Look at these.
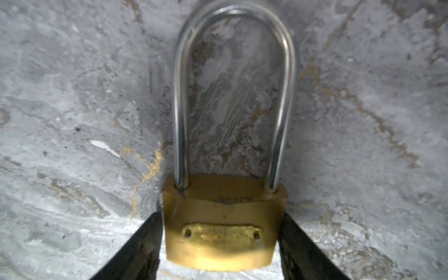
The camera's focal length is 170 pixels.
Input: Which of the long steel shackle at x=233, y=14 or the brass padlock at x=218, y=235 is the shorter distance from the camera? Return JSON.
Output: {"result": "long steel shackle"}
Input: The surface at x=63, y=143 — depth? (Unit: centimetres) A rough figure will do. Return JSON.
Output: {"result_cm": 8}
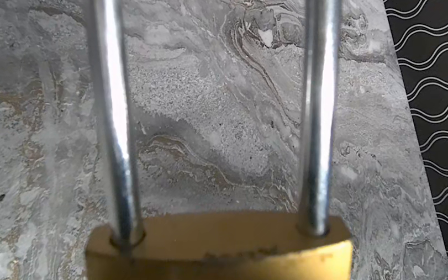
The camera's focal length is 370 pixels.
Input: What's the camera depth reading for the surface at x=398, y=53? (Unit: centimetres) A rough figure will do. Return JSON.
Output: {"result_cm": 62}
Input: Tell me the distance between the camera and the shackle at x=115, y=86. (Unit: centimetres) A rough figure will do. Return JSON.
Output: {"result_cm": 7}
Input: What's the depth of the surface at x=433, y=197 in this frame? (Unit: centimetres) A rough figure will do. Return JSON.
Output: {"result_cm": 62}
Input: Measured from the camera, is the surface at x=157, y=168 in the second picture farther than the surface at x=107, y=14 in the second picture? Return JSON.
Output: {"result": true}
